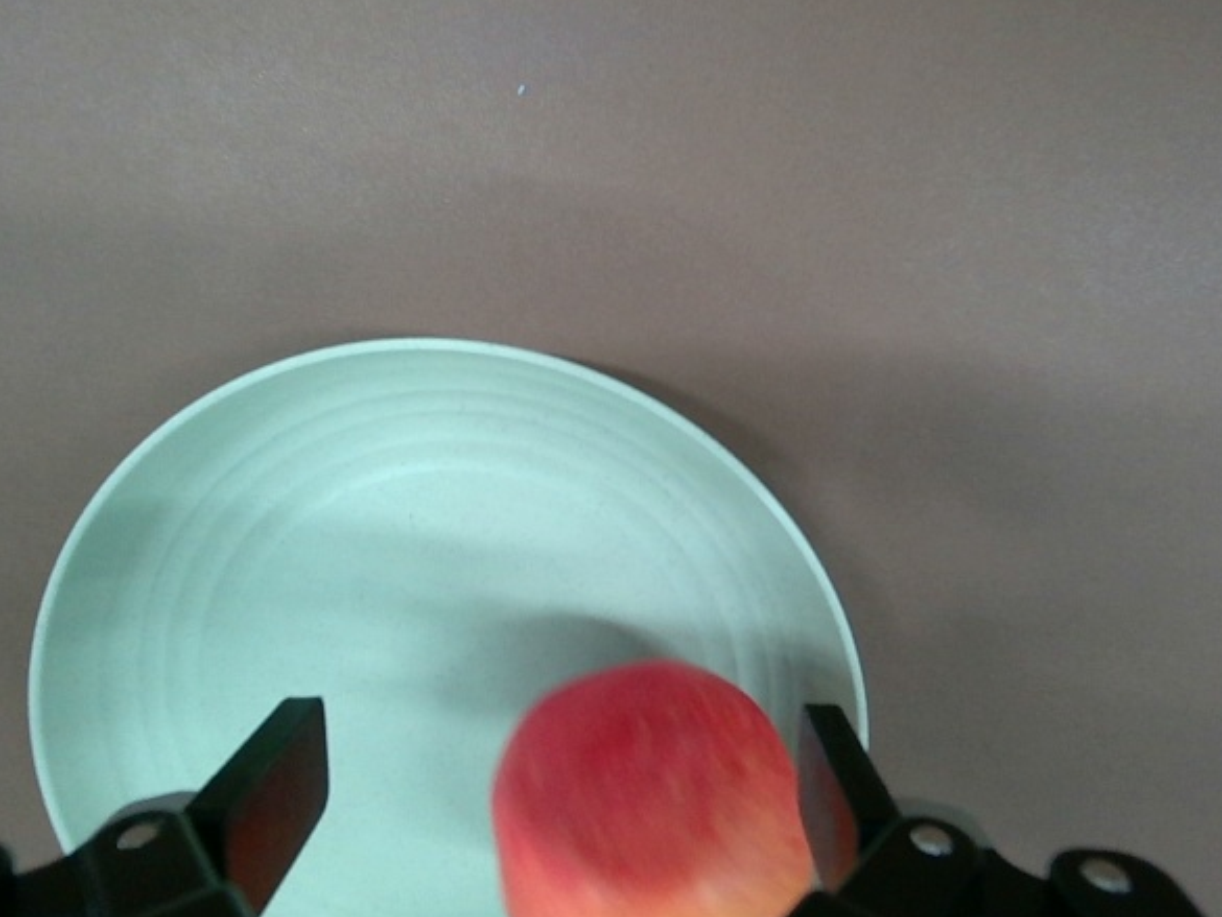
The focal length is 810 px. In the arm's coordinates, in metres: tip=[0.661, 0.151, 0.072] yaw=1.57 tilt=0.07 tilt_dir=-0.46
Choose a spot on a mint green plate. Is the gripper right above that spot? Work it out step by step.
Mint green plate: at (416, 533)
Where the gripper would land: (589, 598)
Error right in the image ≈ -0.048 m
Error up in the image ≈ 0.019 m
Image right, in the arm's axes = (cos(yaw), sin(yaw)) = (cos(1.57), sin(1.57)) = (0.001, 1.000)
Image up, in the arm's axes = (-sin(yaw), cos(yaw)) = (-1.000, 0.001)
Move = error right · image right + error up · image up = -0.048 · (0.001, 1.000) + 0.019 · (-1.000, 0.001) = (-0.019, -0.048) m
New position = tip + move = (0.661, 0.151) + (-0.019, -0.048) = (0.642, 0.103) m
Length of the move = √((-0.019)² + (-0.048)²) = 0.052 m
Lined up (within 0.02 m)? 0.052 ≥ 0.02, so no
